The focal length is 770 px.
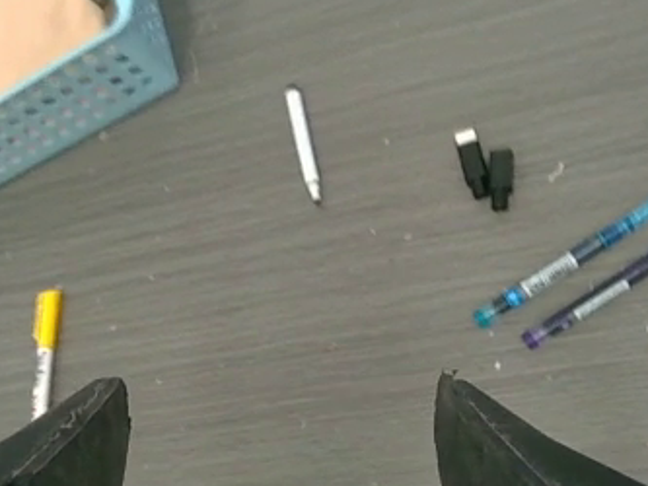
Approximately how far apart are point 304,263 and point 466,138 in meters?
0.118

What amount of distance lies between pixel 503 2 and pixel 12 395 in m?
0.408

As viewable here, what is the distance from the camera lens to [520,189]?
0.432m

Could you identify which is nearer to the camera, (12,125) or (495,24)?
(495,24)

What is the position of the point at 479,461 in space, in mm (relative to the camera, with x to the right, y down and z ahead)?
(23, 33, 113)

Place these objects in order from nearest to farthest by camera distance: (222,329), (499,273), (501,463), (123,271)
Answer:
(501,463) < (499,273) < (222,329) < (123,271)

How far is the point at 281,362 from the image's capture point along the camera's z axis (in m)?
0.448

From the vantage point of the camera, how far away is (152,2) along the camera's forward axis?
1.811 feet

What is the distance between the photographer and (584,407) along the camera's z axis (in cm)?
38.3

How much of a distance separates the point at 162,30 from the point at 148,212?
0.437 feet

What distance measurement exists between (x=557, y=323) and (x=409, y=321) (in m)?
0.080

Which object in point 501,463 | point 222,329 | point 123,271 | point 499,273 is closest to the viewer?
point 501,463

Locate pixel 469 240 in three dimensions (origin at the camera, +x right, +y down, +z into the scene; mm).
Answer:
(81, -1, 433)

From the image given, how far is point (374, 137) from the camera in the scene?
476 millimetres

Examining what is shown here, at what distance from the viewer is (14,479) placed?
0.089m

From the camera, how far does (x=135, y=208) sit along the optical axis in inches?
20.63

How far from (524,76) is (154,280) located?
0.261m

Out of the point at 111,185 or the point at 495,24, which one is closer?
the point at 495,24

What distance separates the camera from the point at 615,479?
91 millimetres

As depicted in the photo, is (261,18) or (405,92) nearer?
(405,92)

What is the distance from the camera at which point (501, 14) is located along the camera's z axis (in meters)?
0.473

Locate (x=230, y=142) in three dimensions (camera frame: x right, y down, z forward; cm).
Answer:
(-6.3, -6.6, 51.4)

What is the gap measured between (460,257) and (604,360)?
0.094 metres
